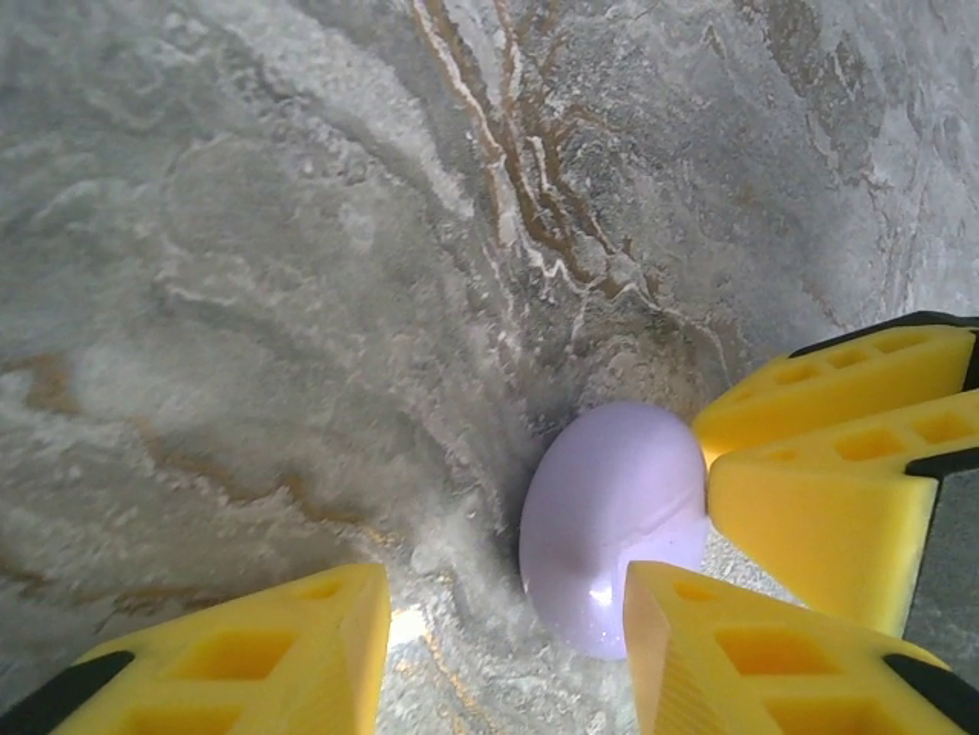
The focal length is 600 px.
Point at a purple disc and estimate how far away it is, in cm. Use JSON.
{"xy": [617, 498], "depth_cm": 10.3}
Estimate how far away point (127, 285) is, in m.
0.07
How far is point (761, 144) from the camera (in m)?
0.17
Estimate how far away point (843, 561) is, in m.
0.09
